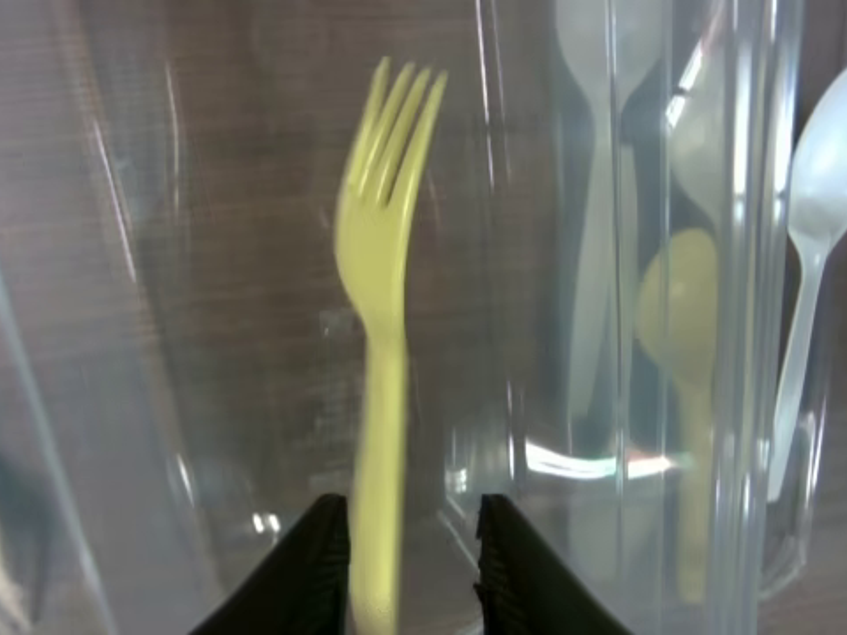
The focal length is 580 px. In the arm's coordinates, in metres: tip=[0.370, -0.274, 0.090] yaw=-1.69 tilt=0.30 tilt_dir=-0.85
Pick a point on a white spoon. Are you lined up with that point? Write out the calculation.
White spoon: at (835, 161)
Spot straight below the gripper: (354, 353)
Gap right in the picture ≈ 0.168 m
Gap up in the picture ≈ 0.064 m
Picture right, in the arm's axes = (cos(yaw), sin(yaw)) = (cos(-1.69), sin(-1.69)) = (-0.119, -0.993)
Picture up, in the arm's axes = (-sin(yaw), cos(yaw)) = (0.993, -0.119)
Move = gap right × picture right + gap up × picture up = 0.168 × (-0.119, -0.993) + 0.064 × (0.993, -0.119) = (0.044, -0.174) m
Target = tip + move = (0.370, -0.274) + (0.044, -0.174) = (0.414, -0.448) m
Length of the move = √(0.044² + (-0.174)²) = 0.179 m
Lined up (within 0.02 m)? 0.179 ≥ 0.02, so no
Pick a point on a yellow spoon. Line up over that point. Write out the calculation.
Yellow spoon: at (678, 290)
Spot straight below the gripper: (354, 353)
Gap right in the picture ≈ 0.118 m
Gap up in the picture ≈ 0.018 m
Picture right, in the arm's axes = (cos(yaw), sin(yaw)) = (cos(-1.69), sin(-1.69)) = (-0.119, -0.993)
Picture up, in the arm's axes = (-sin(yaw), cos(yaw)) = (0.993, -0.119)
Move = gap right × picture right + gap up × picture up = 0.118 × (-0.119, -0.993) + 0.018 × (0.993, -0.119) = (0.004, -0.119) m
Target = tip + move = (0.370, -0.274) + (0.004, -0.119) = (0.374, -0.393) m
Length of the move = √(0.004² + (-0.119)²) = 0.119 m
Already lined up (within 0.02 m)? 0.119 ≥ 0.02, so no
